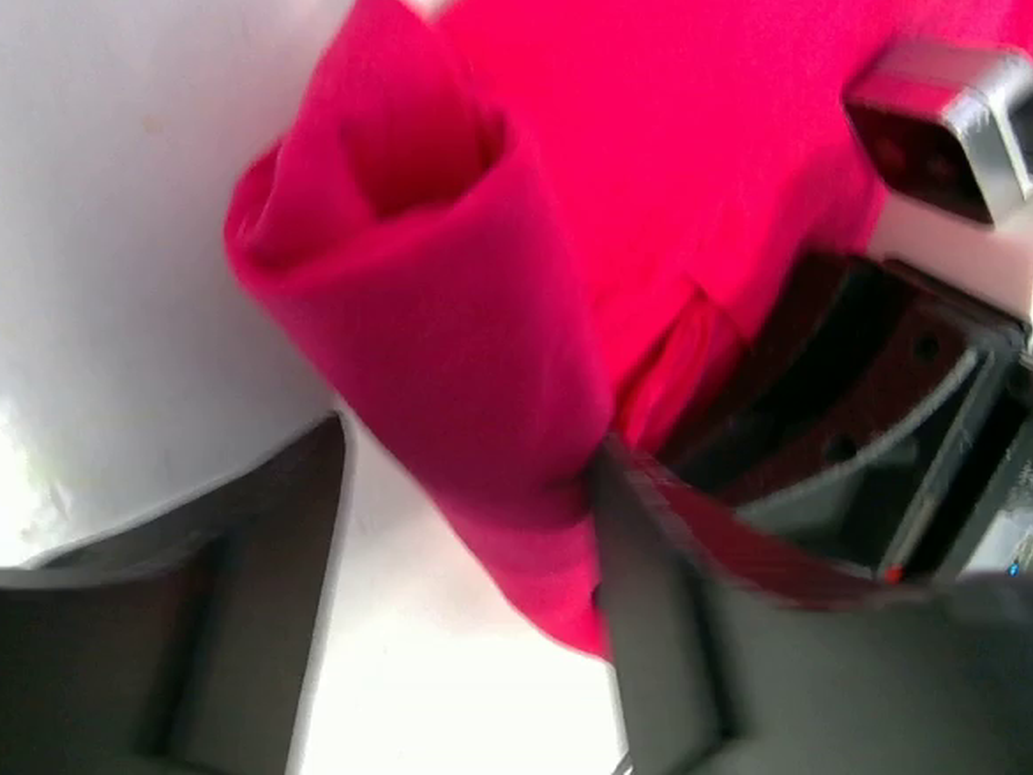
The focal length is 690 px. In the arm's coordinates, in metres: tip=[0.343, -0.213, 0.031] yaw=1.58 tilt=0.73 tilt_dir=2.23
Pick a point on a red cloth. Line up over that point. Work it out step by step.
Red cloth: pixel (663, 143)
Where the gripper would land: (466, 437)
Gap right in the picture: about 0.065 m
Gap up in the picture: about 0.054 m
Picture right, in the arm's axes = (cos(yaw), sin(yaw)) = (cos(1.58), sin(1.58)) = (-0.009, 1.000)
Picture up, in the arm's axes = (-sin(yaw), cos(yaw)) = (-1.000, -0.009)
Move = gap right * picture right + gap up * picture up = 0.065 * (-0.009, 1.000) + 0.054 * (-1.000, -0.009) = (-0.055, 0.065) m
New position = tip + move = (0.343, -0.213) + (-0.055, 0.065) = (0.288, -0.148) m
Length of the move = sqrt((-0.055)^2 + 0.065^2) = 0.085 m
Already lined up (within 0.02 m)? 0.085 >= 0.02, so no
